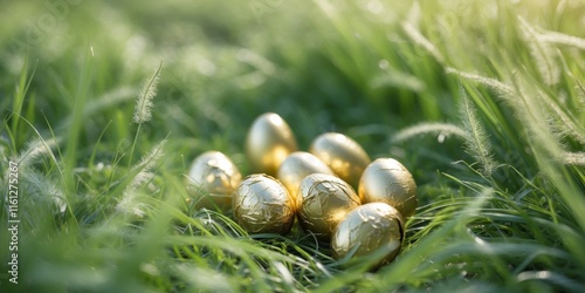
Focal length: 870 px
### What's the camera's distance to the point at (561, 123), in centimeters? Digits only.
62.0

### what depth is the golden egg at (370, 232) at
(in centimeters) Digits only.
62.1

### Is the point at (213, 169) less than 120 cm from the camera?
Yes

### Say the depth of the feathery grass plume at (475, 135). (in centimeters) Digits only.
61.9

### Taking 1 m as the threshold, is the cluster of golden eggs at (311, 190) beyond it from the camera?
No

